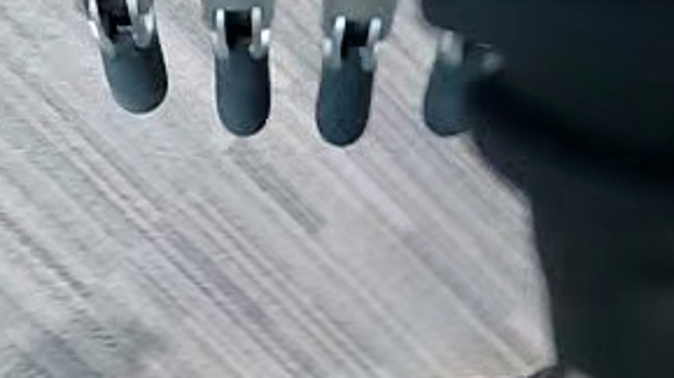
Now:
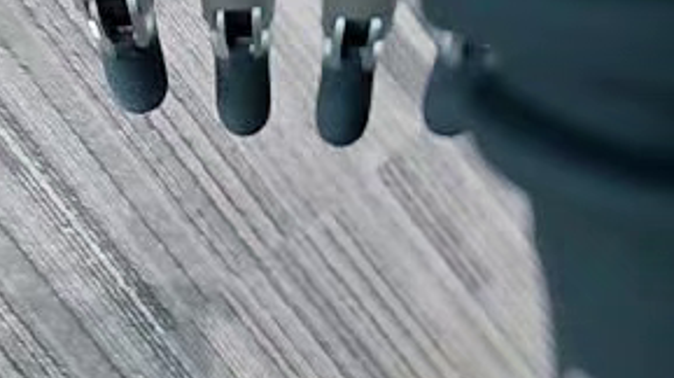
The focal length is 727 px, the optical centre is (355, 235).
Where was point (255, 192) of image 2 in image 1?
[135, 186]
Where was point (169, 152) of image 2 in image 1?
[61, 165]
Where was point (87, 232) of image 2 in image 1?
[6, 234]
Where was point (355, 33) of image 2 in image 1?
on the gripper
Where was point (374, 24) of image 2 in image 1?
on the gripper
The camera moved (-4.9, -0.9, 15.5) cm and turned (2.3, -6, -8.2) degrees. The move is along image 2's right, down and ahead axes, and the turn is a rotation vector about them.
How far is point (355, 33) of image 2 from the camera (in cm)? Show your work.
Same point in image 1: it moves with the camera, so can't triangulate
Estimated depth ≈ 15.2 cm
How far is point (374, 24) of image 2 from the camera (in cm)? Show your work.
Same point in image 1: it moves with the camera, so can't triangulate
Estimated depth ≈ 14.9 cm
